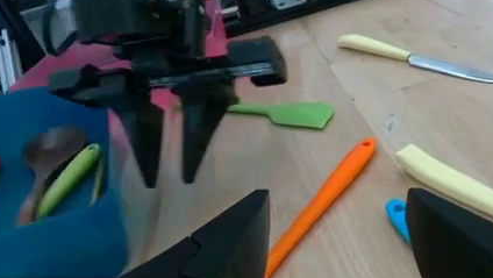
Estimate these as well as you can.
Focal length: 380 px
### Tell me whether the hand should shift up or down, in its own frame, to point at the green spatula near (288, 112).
It's down.

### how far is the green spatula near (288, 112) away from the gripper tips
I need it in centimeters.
27.0 cm away.

